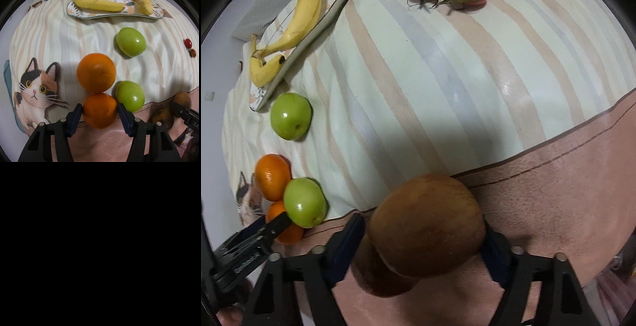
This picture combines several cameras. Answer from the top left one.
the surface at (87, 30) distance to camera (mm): 133
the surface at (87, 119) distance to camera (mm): 99
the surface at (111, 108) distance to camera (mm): 99
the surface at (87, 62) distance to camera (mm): 96
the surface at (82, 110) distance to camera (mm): 105
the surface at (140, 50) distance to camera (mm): 113
